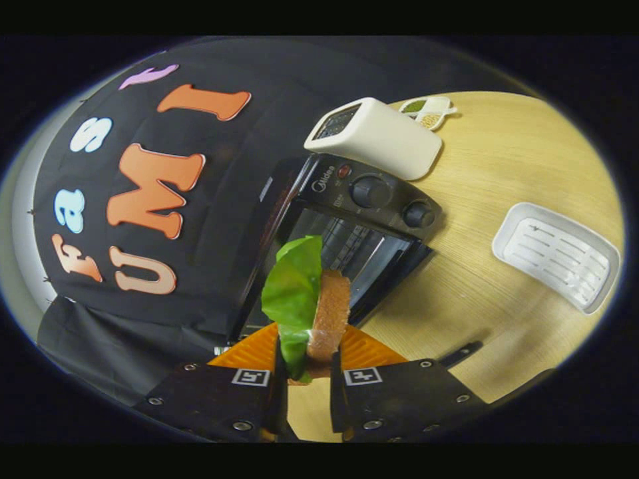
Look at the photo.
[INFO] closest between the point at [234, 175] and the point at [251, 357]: The point at [251, 357].
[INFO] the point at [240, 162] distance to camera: 55.9cm.
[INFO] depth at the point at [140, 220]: 53.4cm.
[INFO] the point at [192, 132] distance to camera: 47.7cm.
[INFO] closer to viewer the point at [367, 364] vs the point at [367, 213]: The point at [367, 364].
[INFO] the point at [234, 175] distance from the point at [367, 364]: 62.3cm.
